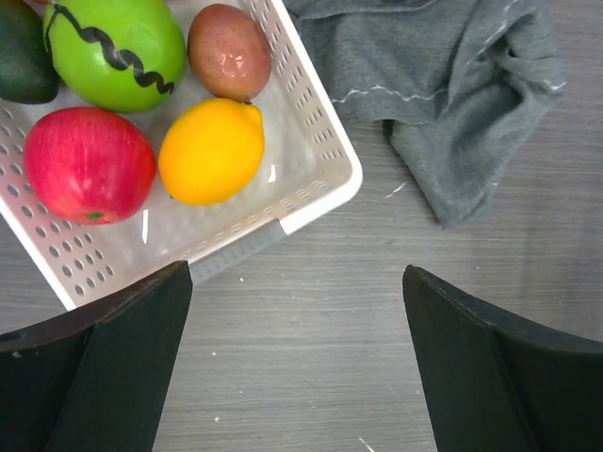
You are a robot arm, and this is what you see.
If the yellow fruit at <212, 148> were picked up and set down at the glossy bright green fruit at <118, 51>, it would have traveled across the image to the left.
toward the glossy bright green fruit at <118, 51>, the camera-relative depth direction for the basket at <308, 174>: closer
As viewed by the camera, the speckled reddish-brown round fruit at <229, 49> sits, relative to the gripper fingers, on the left.
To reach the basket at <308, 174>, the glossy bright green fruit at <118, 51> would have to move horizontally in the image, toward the right.
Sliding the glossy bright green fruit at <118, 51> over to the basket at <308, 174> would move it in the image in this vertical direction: down.
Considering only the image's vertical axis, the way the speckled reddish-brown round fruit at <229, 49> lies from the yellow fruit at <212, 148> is up.
